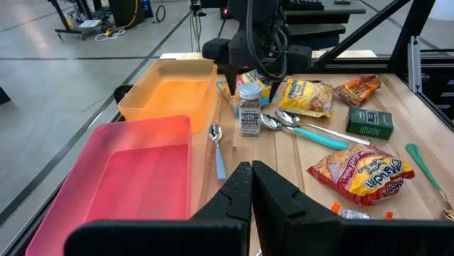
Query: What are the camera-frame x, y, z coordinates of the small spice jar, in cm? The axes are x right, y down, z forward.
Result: (4.1, -8.0, 44.2)
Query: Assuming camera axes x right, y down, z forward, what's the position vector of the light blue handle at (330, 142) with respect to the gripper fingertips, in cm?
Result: (18.8, 0.5, 33.8)
